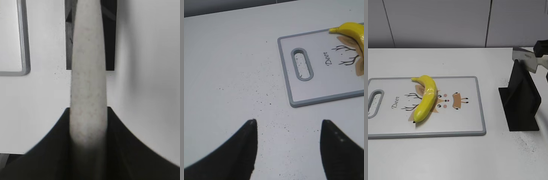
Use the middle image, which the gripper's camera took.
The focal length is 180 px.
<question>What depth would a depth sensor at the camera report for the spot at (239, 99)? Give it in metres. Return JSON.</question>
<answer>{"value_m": 0.398}</answer>
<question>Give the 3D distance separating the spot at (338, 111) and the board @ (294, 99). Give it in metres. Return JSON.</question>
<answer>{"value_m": 0.089}</answer>
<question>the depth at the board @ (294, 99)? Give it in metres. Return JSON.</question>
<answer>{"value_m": 0.372}</answer>
